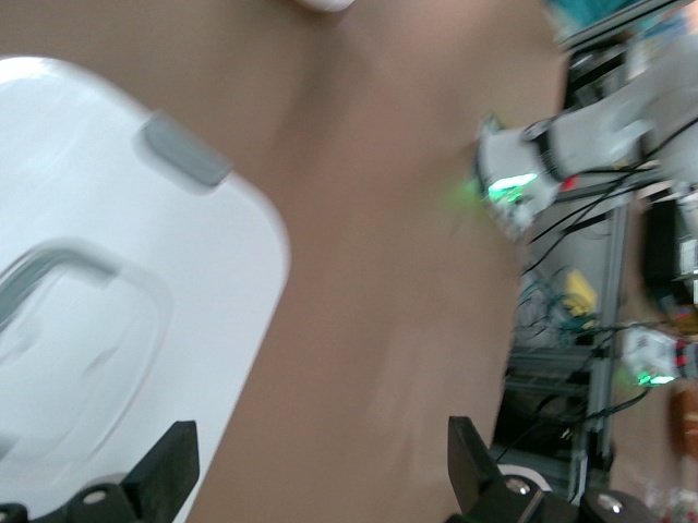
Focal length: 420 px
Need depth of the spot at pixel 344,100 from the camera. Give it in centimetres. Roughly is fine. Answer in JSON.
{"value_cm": 63}
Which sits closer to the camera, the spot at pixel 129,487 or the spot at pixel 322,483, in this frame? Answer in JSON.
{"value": "spot at pixel 129,487"}
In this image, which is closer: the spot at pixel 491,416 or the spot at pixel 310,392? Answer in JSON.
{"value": "spot at pixel 310,392"}
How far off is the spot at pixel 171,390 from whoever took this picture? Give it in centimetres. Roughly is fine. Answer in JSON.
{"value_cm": 29}
